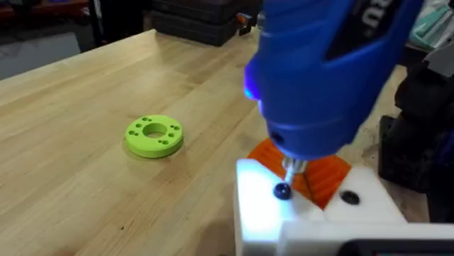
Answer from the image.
Query: Does the lime-green disc near (153, 134) fit in 20 cm of space side to side?
Result: yes
Query: depth of the lime-green disc near (153, 134)
(Unit: cm)
Result: approx. 43.0 cm
